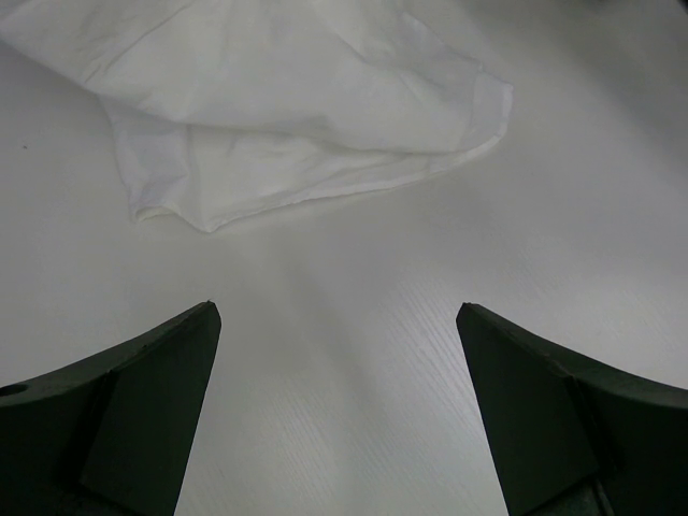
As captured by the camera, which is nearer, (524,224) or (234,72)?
(234,72)

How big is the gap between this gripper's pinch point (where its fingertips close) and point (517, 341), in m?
0.063

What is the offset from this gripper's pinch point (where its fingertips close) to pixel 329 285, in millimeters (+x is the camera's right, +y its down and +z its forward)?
(-12, 1, 213)

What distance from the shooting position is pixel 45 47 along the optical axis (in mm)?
267

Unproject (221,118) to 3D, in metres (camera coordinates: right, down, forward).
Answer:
(-0.099, -0.115, 0.335)

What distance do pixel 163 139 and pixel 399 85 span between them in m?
0.209

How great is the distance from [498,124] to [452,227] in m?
0.100

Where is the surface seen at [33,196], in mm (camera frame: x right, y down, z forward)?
(-295, -62, 392)

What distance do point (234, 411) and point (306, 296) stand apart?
0.112 meters

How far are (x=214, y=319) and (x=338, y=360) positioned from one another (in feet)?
0.714

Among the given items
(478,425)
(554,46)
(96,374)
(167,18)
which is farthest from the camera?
(554,46)

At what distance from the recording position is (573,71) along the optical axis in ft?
1.280

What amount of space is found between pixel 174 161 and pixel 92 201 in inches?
3.68

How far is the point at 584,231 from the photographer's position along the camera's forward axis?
0.361 metres

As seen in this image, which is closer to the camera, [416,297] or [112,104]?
[416,297]

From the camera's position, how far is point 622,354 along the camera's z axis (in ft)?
1.123

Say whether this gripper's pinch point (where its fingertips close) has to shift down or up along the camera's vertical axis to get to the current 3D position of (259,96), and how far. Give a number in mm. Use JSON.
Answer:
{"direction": "up", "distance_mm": 148}

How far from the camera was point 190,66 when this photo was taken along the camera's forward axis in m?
0.321

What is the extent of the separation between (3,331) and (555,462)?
0.450 m

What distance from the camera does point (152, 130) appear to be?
0.372 meters

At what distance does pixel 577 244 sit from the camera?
0.359 m

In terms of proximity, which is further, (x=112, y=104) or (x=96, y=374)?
(x=112, y=104)

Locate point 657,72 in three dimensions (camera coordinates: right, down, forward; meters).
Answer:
(0.291, -0.177, 0.387)

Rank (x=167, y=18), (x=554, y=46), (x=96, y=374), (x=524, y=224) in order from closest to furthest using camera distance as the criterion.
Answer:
(x=96, y=374), (x=167, y=18), (x=524, y=224), (x=554, y=46)

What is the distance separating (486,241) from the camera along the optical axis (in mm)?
363

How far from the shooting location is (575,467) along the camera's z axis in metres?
0.078

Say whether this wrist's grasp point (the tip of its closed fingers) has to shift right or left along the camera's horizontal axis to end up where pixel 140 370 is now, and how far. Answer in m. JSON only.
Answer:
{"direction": "left", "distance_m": 0.044}
